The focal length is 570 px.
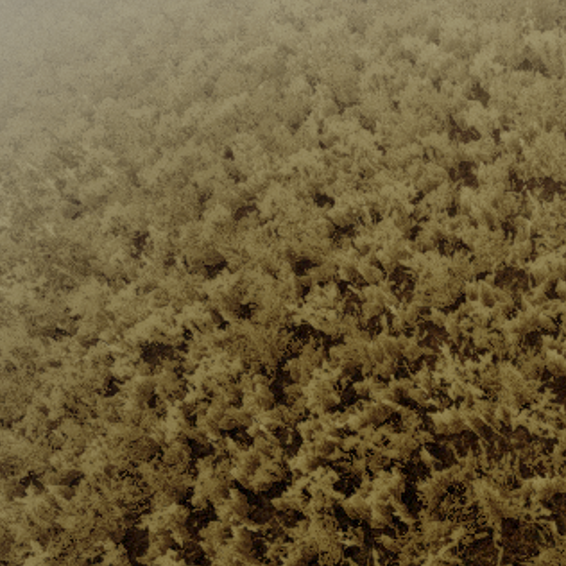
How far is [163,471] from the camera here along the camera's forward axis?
20.6 feet

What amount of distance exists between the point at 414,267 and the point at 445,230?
640 mm

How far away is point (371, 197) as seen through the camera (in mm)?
6547

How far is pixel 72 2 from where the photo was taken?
1858cm

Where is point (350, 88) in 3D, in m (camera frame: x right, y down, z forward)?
(1.09, -3.06, 8.71)

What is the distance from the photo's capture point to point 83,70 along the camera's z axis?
13947 mm

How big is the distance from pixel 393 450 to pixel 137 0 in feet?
50.1

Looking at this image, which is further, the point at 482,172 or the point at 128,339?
the point at 128,339

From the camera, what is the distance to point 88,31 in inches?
620

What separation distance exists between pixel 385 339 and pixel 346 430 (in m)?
0.94

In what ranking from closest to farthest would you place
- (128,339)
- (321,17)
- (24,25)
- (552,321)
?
(552,321) → (128,339) → (321,17) → (24,25)

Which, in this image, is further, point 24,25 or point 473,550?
point 24,25

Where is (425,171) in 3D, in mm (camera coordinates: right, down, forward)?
(1796, -1405, 6851)

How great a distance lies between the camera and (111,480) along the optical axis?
6.04 metres

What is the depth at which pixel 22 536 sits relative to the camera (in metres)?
6.14

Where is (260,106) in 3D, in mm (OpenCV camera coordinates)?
(-304, -2885, 9262)

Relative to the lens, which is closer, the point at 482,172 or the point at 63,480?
the point at 482,172

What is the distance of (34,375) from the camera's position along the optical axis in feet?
26.0

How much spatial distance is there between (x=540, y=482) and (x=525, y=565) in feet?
1.96

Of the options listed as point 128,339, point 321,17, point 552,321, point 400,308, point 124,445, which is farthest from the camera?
point 321,17

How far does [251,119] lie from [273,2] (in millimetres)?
4395

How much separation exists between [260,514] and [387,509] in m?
1.30

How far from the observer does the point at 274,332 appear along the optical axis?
6146 mm
